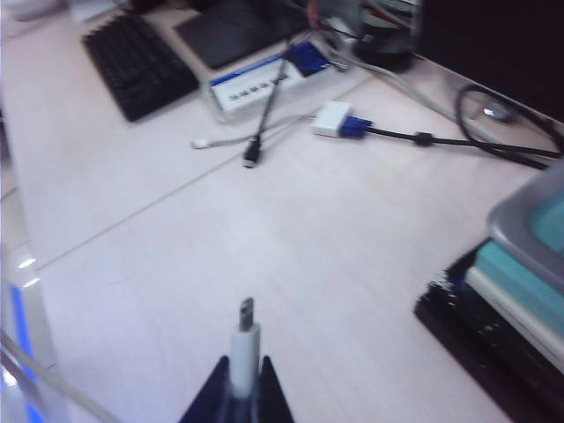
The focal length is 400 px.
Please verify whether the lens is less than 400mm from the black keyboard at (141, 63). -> No
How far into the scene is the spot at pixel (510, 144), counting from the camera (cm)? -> 48.8cm
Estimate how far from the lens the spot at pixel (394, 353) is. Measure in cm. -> 36.4cm
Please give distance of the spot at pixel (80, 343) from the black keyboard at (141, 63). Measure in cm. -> 50.5cm
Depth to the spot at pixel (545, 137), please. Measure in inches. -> 19.0in
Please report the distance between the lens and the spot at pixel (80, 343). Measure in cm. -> 43.1cm
